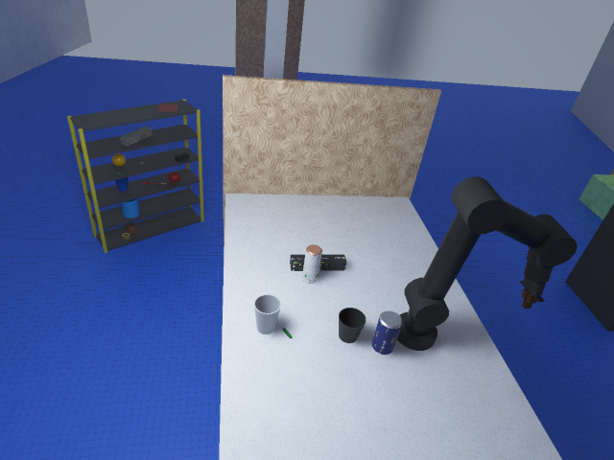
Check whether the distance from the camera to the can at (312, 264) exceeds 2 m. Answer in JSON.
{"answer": false}
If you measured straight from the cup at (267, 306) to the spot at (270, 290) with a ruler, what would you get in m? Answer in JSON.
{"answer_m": 0.14}
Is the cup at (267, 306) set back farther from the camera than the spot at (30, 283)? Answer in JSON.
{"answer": false}
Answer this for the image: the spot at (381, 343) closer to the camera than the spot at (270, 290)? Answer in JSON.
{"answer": true}
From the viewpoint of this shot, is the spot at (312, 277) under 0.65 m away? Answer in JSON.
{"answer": false}
